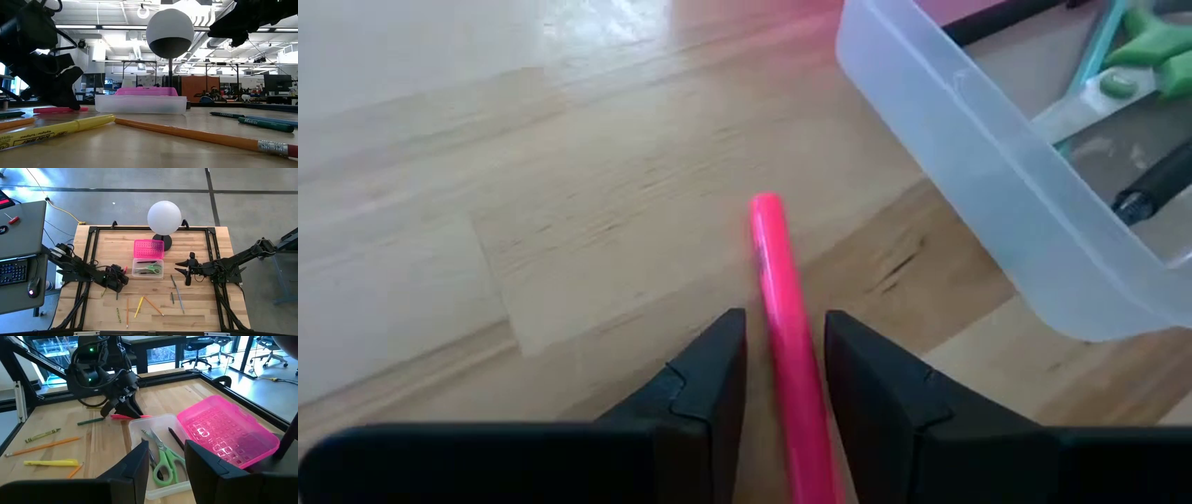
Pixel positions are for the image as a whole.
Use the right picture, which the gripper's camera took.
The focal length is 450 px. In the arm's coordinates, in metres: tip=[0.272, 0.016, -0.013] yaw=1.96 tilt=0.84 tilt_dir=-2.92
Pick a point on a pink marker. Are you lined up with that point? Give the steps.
Pink marker: at (778, 292)
Where the gripper would land if lowered vertically: (790, 334)
Gap right in the picture ≈ -0.005 m
Gap up in the picture ≈ 0.007 m
Picture right, in the arm's axes = (cos(yaw), sin(yaw)) = (cos(1.96), sin(1.96)) = (-0.379, 0.925)
Picture up, in the arm's axes = (-sin(yaw), cos(yaw)) = (-0.925, -0.379)
Move = gap right × picture right + gap up × picture up = -0.005 × (-0.379, 0.925) + 0.007 × (-0.925, -0.379) = (-0.005, -0.007) m
New position = tip + move = (0.272, 0.016) + (-0.005, -0.007) = (0.267, 0.009) m
Distance to move = √((-0.005)² + (-0.007)²) = 0.009 m
Lined up (within 0.02 m)? 0.009 < 0.02, so yes
